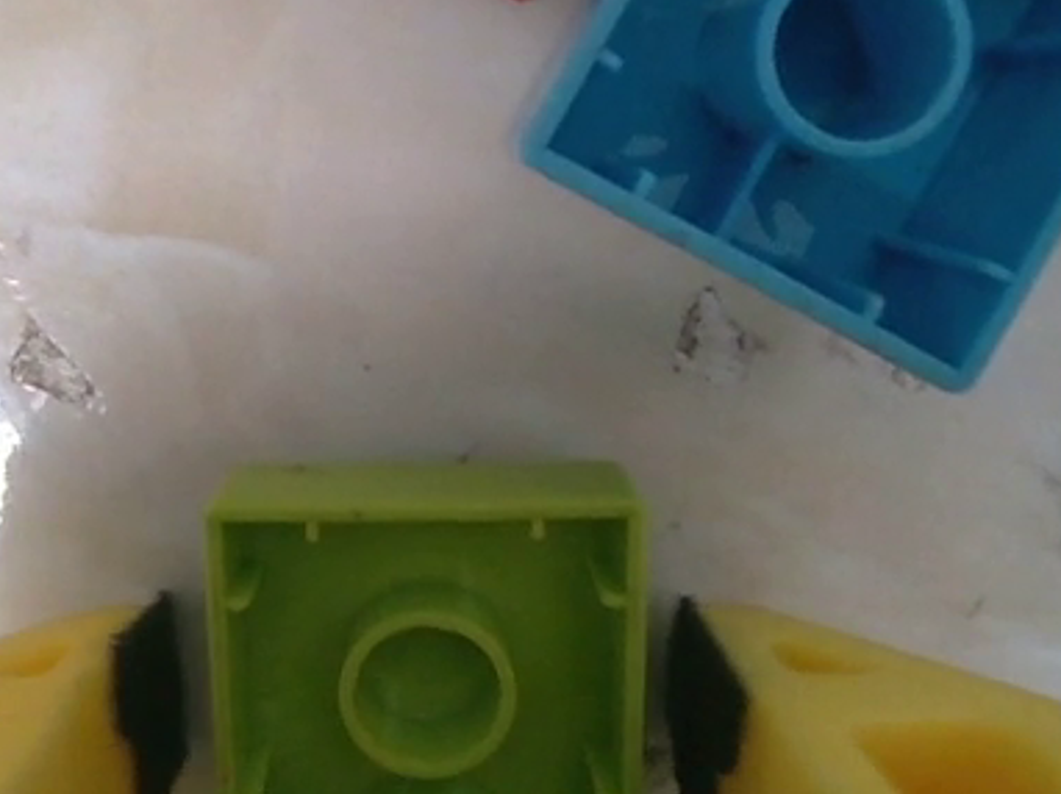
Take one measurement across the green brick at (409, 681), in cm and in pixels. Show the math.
Physical size ~ 3.1 cm
Endpoints: (215, 681), (642, 681)
Apparent size = 642 - 215 = 427 px
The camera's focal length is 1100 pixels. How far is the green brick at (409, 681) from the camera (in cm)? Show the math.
Distance from the camera = focal length * physical size / apparent size = 1100 * 3.1 / 427 = 8.0 cm
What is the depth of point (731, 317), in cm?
9.0
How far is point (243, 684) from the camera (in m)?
0.084
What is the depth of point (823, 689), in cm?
7.3
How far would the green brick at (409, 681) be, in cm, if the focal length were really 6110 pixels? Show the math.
Distance from the camera = focal length * physical size / apparent size = 6110 * 3.1 / 427 = 44.4 cm
